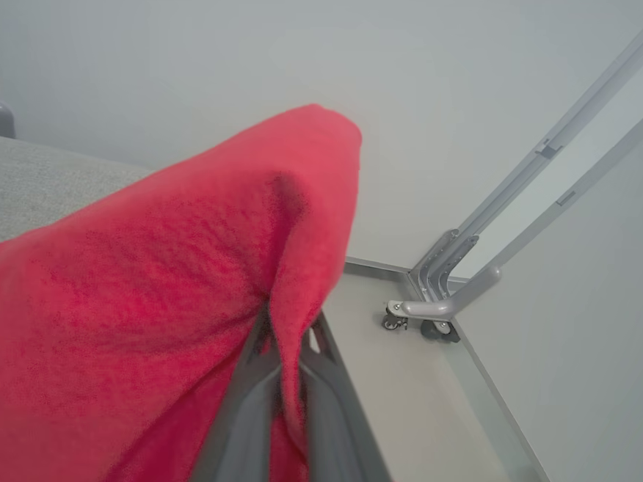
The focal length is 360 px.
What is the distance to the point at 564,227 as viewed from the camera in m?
0.703

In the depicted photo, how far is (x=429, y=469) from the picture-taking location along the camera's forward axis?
26.22 inches

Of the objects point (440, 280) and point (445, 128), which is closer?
point (445, 128)

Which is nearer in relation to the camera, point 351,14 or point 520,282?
point 351,14

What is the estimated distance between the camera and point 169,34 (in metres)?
0.509

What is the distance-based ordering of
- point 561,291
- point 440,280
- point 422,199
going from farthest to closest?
point 440,280 > point 422,199 > point 561,291

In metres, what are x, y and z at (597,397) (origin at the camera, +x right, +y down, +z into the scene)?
(0.428, 0.242, 0.569)

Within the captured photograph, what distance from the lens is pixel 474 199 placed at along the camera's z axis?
0.869 m

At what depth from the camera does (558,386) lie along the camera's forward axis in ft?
2.053

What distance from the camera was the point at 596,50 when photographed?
68.7 centimetres

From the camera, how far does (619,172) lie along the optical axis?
648mm

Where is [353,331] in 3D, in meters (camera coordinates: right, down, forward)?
(0.074, 0.212, 0.845)

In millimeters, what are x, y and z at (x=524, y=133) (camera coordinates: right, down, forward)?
(399, -212, 773)

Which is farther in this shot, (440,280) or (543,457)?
(440,280)

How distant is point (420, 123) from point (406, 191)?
15.2 cm

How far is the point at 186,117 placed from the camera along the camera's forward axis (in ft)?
1.934

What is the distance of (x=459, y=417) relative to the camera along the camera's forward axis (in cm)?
79.3

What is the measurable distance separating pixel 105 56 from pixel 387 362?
0.774m

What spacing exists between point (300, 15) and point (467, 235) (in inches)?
24.10

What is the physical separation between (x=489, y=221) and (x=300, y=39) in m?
0.596

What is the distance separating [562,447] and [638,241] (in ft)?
1.141

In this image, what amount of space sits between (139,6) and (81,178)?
0.313 m

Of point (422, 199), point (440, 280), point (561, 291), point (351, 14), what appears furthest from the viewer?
point (440, 280)
